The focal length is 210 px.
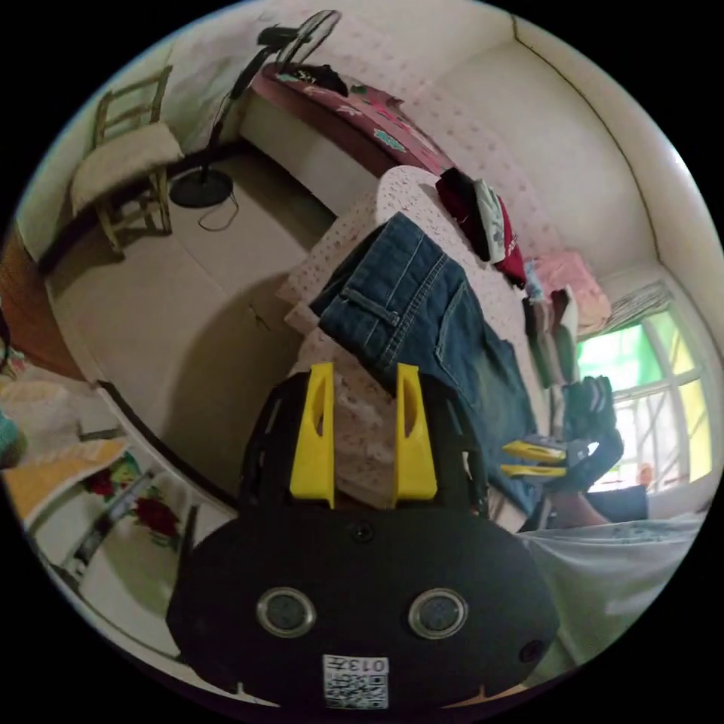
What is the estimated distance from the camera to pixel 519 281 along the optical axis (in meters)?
0.64
